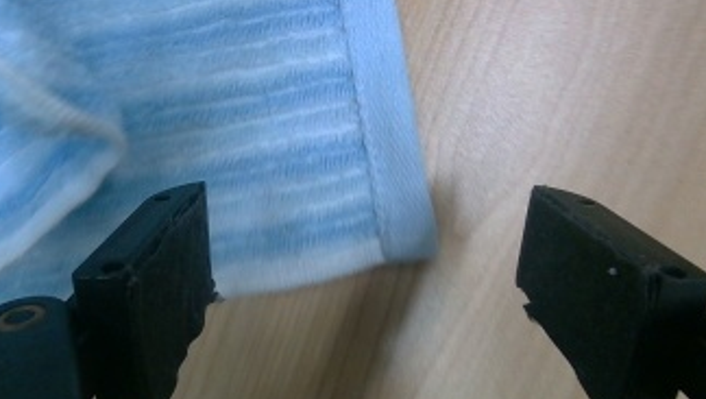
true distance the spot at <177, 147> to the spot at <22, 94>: 0.04 metres.
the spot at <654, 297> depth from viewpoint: 0.07 metres.
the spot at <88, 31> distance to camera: 0.12 metres.
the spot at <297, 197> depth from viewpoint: 0.13 metres.
